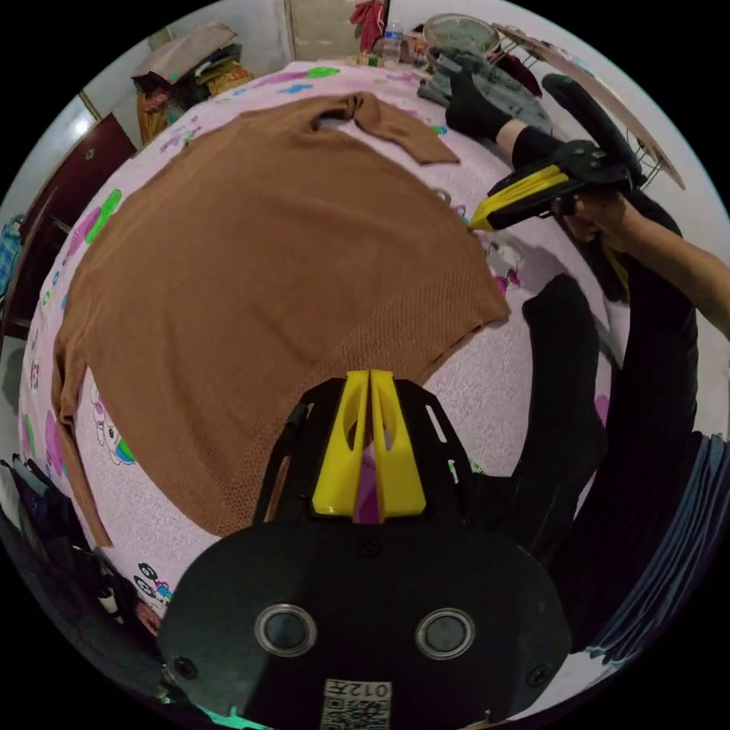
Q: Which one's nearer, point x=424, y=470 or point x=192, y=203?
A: Point x=424, y=470.
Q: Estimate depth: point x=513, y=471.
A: 0.217 meters.
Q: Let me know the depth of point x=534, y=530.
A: 0.142 meters.
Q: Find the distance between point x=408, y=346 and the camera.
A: 0.213 meters.
